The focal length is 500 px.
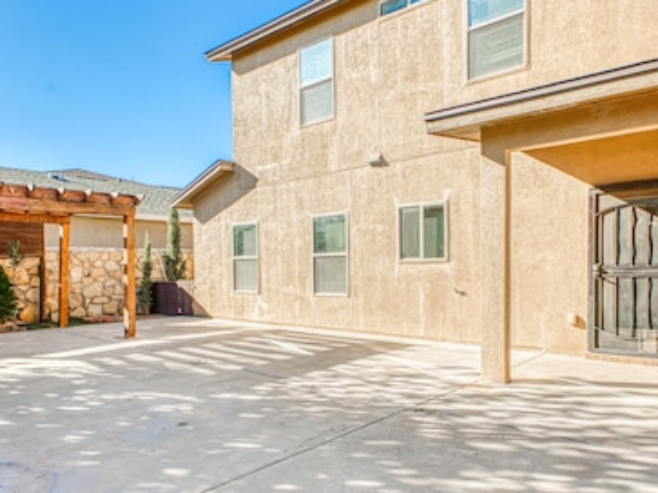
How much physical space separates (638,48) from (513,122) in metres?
1.44

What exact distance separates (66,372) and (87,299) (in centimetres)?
743

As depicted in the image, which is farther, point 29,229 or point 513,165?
point 29,229

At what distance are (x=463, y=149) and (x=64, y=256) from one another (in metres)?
9.29

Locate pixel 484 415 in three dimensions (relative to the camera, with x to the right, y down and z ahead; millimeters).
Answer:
(1418, 1542, 4375)

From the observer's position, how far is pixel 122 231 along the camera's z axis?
67.8 feet

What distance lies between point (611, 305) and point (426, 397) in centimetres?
322

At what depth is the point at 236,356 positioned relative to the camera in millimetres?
7622

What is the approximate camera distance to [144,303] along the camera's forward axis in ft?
47.9

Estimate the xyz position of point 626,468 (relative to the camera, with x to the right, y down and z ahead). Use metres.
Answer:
(1.97, 1.47, 3.13)

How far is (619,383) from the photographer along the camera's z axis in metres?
5.33

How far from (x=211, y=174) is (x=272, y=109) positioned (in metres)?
2.24

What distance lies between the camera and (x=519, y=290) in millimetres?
7330

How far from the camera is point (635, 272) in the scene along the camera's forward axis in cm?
629

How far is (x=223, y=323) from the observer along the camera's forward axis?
11.8m

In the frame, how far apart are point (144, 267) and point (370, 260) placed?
27.6ft

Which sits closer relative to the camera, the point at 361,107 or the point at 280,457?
the point at 280,457

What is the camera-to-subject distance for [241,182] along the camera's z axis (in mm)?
11872

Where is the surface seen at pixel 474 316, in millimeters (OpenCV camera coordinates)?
(2307, 1121, 7773)

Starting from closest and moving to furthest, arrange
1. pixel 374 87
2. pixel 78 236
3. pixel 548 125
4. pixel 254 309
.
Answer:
1. pixel 548 125
2. pixel 374 87
3. pixel 254 309
4. pixel 78 236

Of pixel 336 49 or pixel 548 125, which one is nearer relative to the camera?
pixel 548 125

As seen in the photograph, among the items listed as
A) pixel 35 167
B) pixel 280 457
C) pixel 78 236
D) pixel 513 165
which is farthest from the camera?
pixel 35 167

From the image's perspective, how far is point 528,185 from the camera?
7.25m
